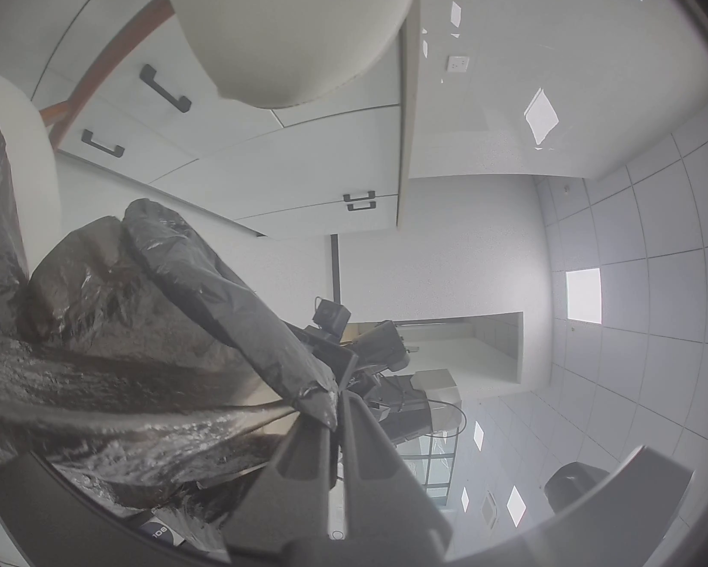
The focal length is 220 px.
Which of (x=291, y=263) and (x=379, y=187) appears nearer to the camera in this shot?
(x=379, y=187)

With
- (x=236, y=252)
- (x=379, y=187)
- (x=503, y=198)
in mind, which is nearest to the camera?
(x=379, y=187)

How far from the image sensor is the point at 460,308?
2397 millimetres

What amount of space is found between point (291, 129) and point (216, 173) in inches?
9.70

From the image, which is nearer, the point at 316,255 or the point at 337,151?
the point at 337,151

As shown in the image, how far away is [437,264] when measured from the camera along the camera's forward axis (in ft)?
7.97

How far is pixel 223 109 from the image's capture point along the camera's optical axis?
0.878 feet

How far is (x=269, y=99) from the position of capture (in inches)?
4.07

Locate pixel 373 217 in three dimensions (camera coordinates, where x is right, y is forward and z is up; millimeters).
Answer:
(83, 905, 275)

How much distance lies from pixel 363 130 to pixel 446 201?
230.9 cm

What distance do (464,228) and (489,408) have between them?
145.75 inches

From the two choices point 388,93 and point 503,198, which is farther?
point 503,198

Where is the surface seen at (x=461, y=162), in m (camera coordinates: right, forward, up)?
(0.784, 1.399, 0.851)

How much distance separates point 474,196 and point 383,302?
160.2 centimetres

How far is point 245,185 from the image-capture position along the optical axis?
1.783 ft

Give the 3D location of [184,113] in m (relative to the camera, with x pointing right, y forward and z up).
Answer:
(-0.278, 0.248, 0.285)

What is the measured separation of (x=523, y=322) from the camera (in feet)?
7.29

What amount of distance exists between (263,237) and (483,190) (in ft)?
7.80

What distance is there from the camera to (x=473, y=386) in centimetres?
260.3

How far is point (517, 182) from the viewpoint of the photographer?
2.12 meters

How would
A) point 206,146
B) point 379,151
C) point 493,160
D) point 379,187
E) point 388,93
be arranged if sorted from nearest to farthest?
point 388,93 < point 206,146 < point 379,151 < point 379,187 < point 493,160

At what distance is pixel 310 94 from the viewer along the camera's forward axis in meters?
0.10

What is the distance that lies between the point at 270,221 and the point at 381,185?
1.612 feet
